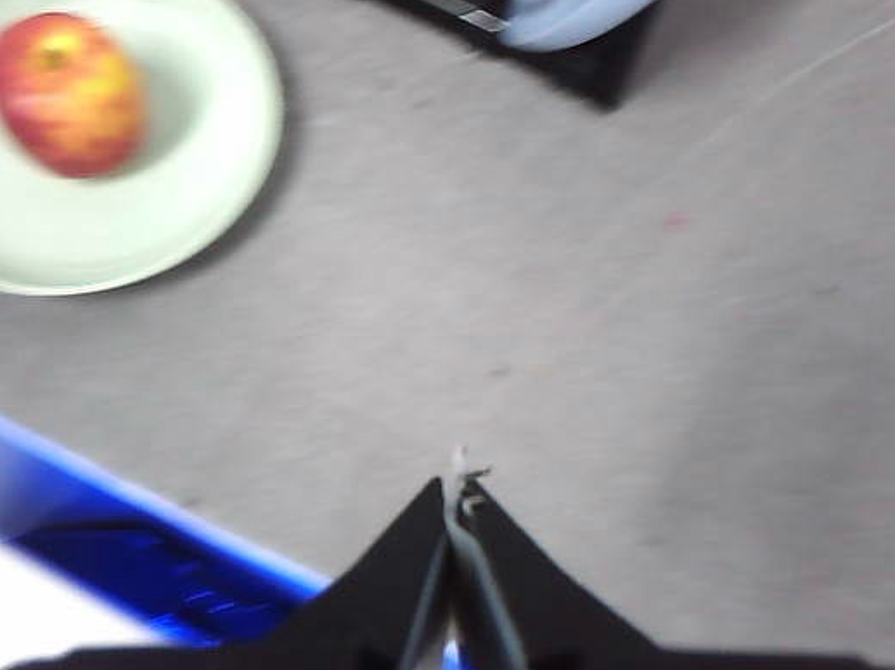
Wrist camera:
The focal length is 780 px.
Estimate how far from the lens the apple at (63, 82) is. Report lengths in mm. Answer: 359 millimetres
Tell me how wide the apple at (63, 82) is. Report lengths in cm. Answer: 6 centimetres
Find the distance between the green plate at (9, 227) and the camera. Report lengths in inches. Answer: 16 inches
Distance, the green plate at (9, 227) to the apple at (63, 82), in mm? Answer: 89 millimetres
